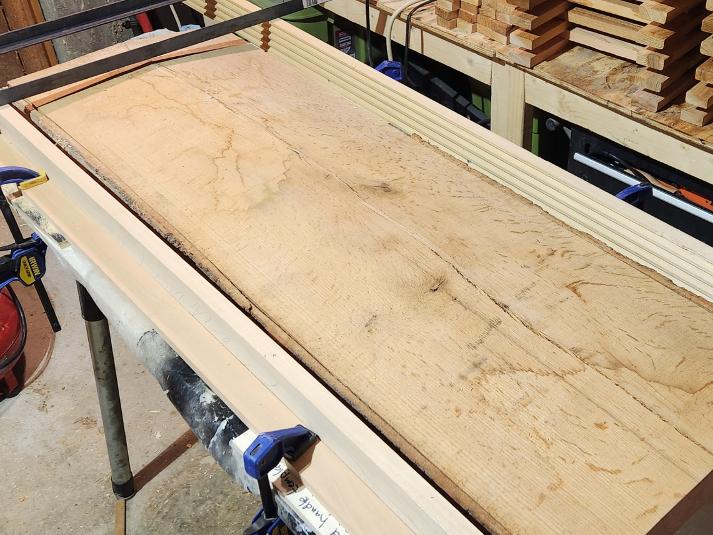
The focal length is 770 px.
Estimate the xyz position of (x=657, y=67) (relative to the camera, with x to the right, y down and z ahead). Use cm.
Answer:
(69, -46, 171)

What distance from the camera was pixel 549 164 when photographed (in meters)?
1.37

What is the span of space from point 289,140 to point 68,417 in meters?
1.66

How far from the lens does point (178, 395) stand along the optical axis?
1.24 meters

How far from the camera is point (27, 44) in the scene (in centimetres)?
176

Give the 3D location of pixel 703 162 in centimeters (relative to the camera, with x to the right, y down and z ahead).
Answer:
(80, -24, 170)

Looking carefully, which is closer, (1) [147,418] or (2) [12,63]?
(1) [147,418]

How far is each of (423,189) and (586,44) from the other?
923 millimetres

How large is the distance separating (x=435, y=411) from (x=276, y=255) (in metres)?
0.41

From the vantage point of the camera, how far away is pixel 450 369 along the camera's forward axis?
103cm

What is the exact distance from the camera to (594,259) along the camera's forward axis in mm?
1190

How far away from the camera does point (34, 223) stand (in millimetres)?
1511

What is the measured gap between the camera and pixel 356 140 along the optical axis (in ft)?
4.98

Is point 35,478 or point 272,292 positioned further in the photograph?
point 35,478

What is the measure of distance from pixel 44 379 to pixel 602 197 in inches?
89.5

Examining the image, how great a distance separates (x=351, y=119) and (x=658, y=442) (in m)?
0.94

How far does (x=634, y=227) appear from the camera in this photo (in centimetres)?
123

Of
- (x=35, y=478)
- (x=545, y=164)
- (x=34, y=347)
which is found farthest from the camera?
(x=34, y=347)

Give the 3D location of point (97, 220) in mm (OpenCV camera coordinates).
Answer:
(-465, -85, 1467)

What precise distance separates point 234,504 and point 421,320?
151cm

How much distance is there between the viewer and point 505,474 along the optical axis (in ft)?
2.94

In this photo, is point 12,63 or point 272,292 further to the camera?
point 12,63

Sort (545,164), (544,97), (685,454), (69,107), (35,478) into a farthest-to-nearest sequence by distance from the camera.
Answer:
(35,478)
(544,97)
(69,107)
(545,164)
(685,454)
